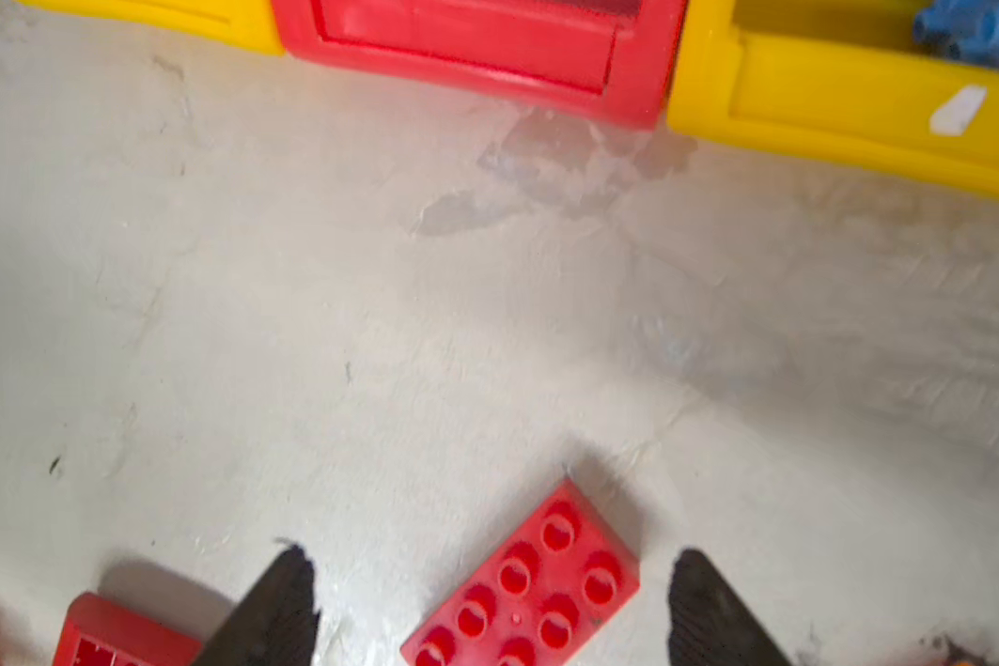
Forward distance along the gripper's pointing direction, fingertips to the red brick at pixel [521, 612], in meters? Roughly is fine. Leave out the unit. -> 0.05
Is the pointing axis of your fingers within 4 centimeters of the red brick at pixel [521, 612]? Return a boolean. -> False
